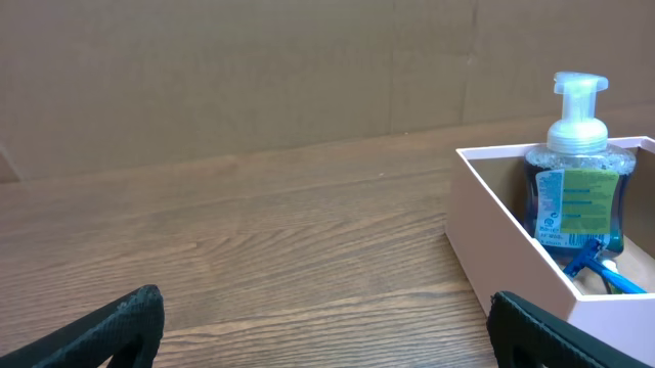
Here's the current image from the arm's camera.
Q: how far in front of the tool tip is the box seen at (508, 264), along the approach
a) 0.02 meters
b) 0.06 meters
c) 0.12 meters
d) 0.03 meters
A: c) 0.12 meters
Q: Would a 0.082 meters advance of the TCP along its approach vector fall short of the bottle seen at (578, 169)?
a) Yes
b) No
A: a) Yes
Q: In this wrist-cam shot, is the box seen at (508, 264) on the left or the right side of the fingers?
a) right
b) left
A: a) right
Q: What's the sideways correction so the jaws line up with the bottle seen at (578, 169)?
a) 0.21 meters to the right
b) 0.21 meters to the left
A: a) 0.21 meters to the right
